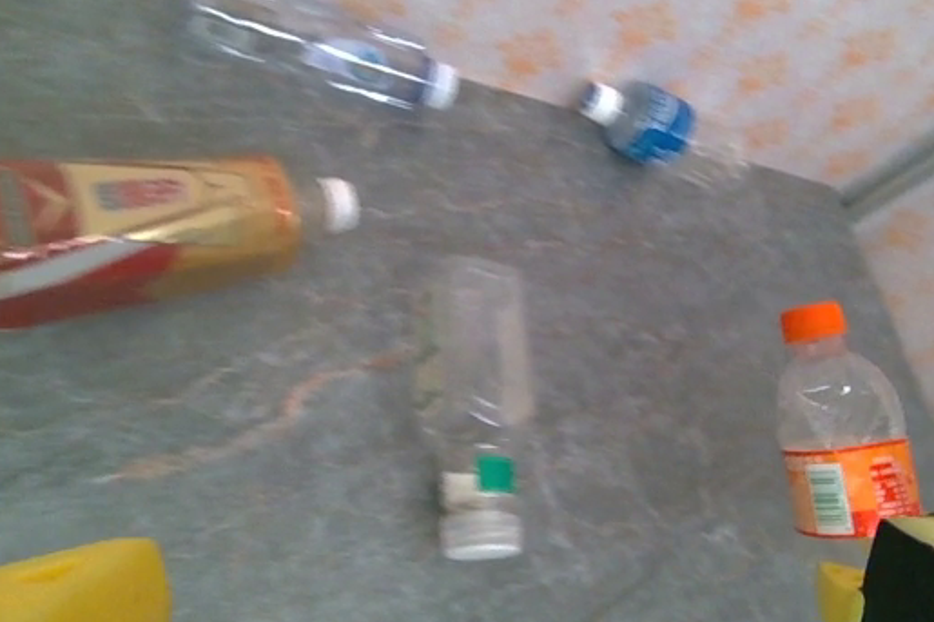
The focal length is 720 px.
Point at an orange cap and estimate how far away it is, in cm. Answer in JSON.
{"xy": [813, 323], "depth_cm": 35.2}
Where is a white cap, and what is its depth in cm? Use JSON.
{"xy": [481, 537], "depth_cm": 35.5}
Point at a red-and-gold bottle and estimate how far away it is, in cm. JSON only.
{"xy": [135, 227], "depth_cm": 31.1}
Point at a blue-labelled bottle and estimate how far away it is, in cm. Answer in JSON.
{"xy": [641, 118], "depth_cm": 59.5}
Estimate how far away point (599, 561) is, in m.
0.434
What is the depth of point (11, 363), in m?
0.319
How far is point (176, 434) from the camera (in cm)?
34.2
